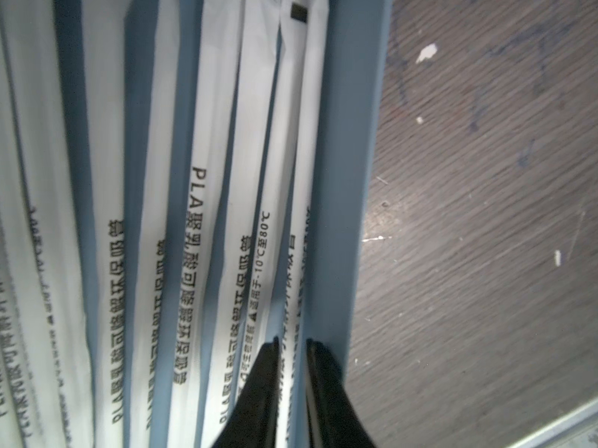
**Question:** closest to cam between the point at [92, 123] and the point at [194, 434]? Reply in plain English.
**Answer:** The nearer one is the point at [92, 123].

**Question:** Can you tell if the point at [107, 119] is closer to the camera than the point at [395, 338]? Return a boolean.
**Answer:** True

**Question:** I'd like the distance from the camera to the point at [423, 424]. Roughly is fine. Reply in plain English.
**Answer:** Estimated at 15cm.

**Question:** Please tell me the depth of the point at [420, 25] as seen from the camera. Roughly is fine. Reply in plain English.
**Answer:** It's roughly 9cm from the lens.

